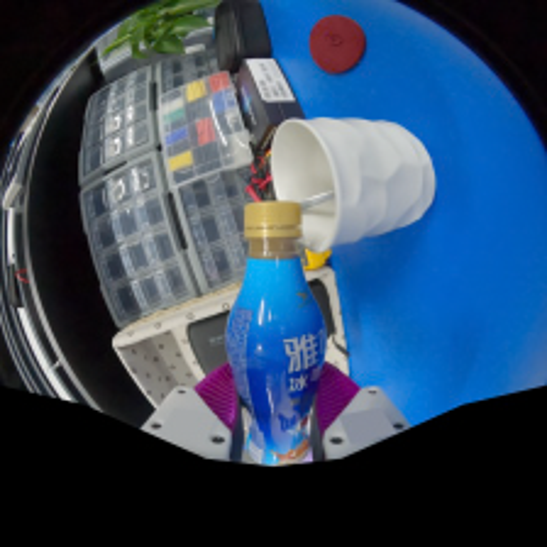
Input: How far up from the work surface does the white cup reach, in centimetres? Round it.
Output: Around 9 centimeters
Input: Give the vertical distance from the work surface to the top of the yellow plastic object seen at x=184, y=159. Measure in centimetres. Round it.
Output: Around 17 centimeters
